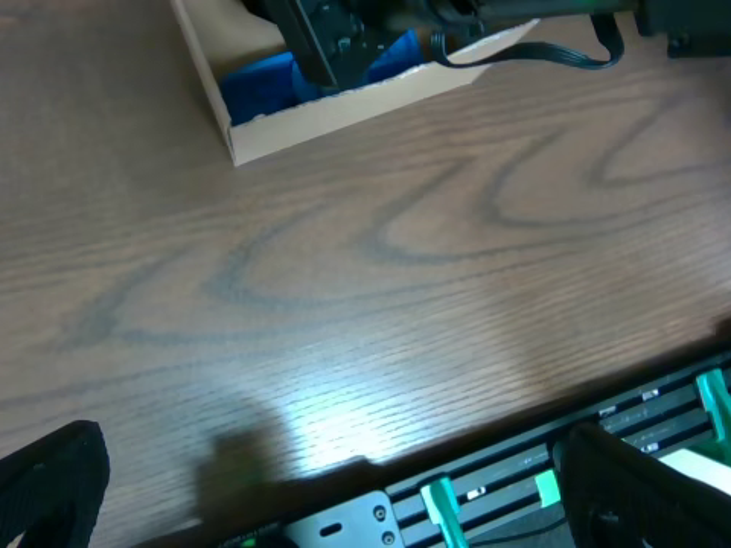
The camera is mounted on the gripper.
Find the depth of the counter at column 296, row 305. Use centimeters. Approx. 35.8 cm.
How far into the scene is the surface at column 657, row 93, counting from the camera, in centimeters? Approx. 42.0 cm.
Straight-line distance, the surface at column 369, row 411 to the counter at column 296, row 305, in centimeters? Approx. 9.6 cm.
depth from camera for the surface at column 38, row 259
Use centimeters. Approx. 32.1 cm.
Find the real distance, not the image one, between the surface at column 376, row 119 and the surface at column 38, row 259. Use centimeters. Approx. 25.9 cm.
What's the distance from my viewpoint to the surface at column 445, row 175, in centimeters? Approx. 38.2 cm.
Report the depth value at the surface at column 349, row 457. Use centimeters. Approx. 36.5 cm.
